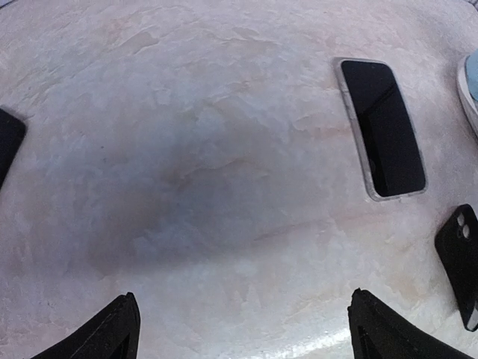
**Question:** Do we move right or left to line up with the black phone case at (457,250)?
A: right
B: left
**Answer:** A

**Question:** How much more forward travel do the fingers need to be level with the black phone case at (457,250)?
A: 3.7 in
B: 8.0 in
**Answer:** A

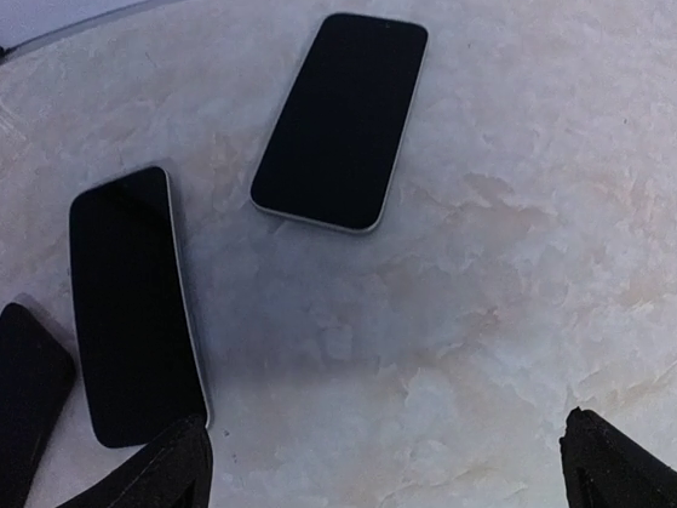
**Question:** Do we move right or left to line up with the black phone case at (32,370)?
A: left
B: right
**Answer:** A

**Question:** How much more forward travel do the fingers need to be level with the black phone case?
A: 1.2 in
B: 0.6 in
C: 2.5 in
**Answer:** C

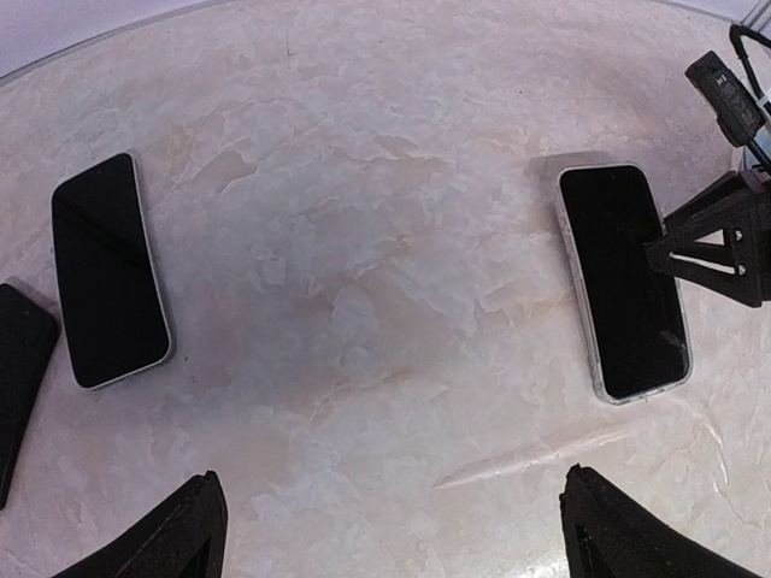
**Question:** Do we move right or left to line up with the black phone case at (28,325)?
A: right
B: left
**Answer:** B

**Question:** How much more forward travel do the fingers need to be level with the black phone case?
A: 8.7 in
B: 4.3 in
**Answer:** B

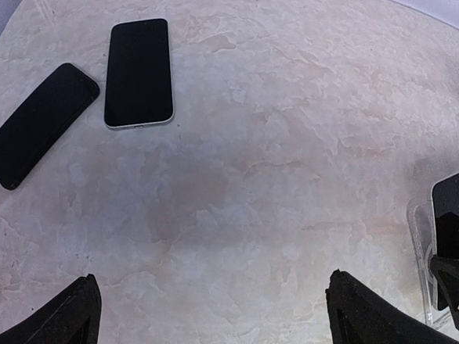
**Question:** Do we move right or left to line up with the phone at (139,98)?
A: right
B: left
**Answer:** B

**Question:** How much more forward travel do the fingers need to be level with the phone at (139,98)?
A: 12.9 in
B: 8.0 in
**Answer:** B

